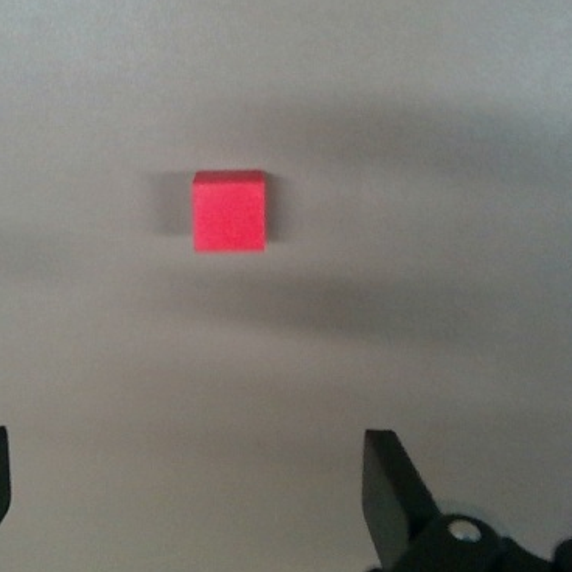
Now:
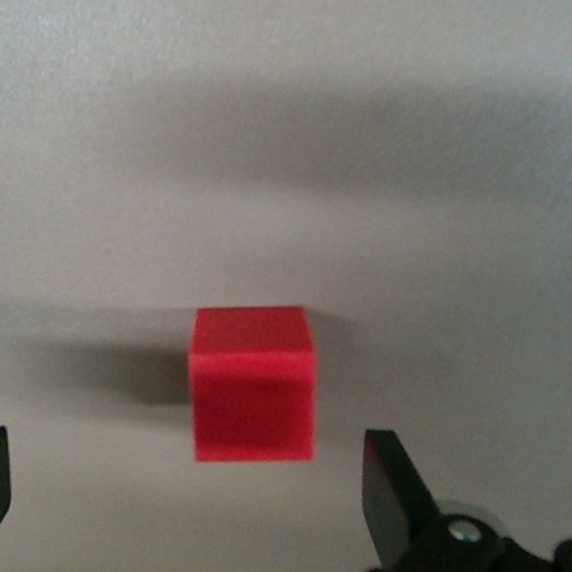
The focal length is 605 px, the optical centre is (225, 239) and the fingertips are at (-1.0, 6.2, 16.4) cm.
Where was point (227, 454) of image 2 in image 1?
[214, 247]
